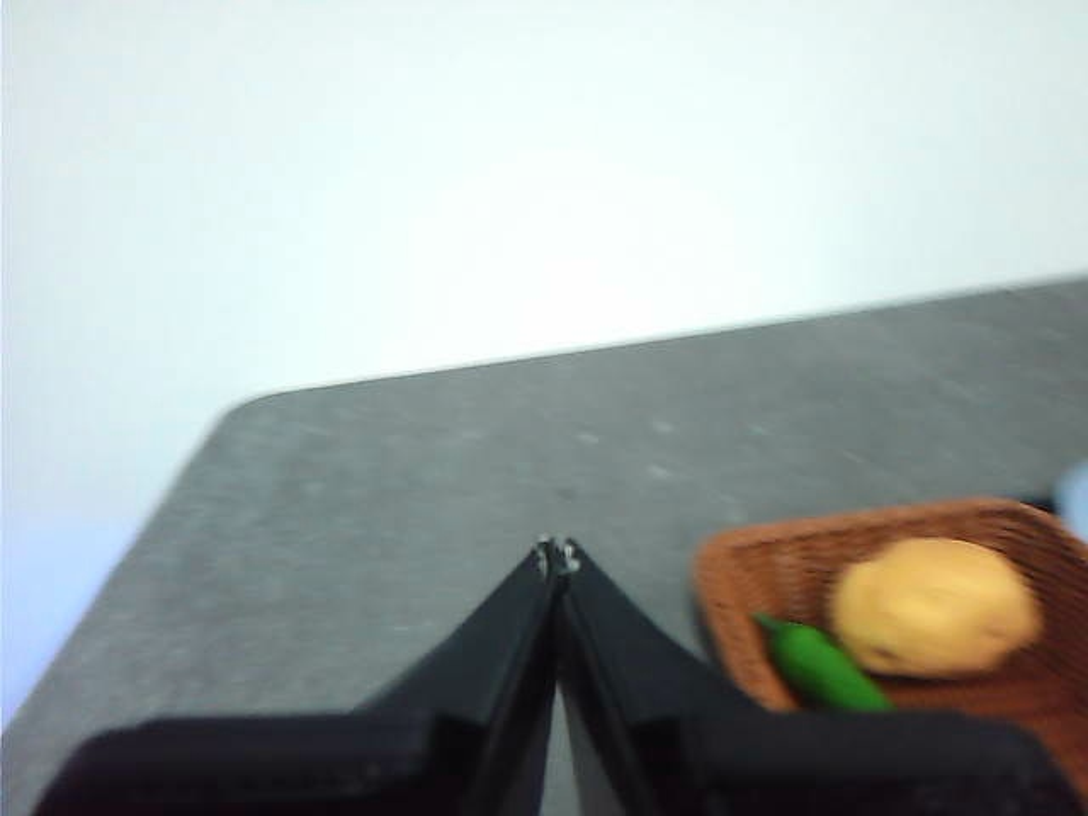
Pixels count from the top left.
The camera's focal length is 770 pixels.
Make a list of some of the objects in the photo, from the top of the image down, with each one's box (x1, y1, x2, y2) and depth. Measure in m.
- brown wicker basket: [694, 498, 1088, 801]; 0.421 m
- yellow potato: [830, 539, 1042, 677]; 0.354 m
- green chili pepper: [753, 614, 894, 711]; 0.367 m

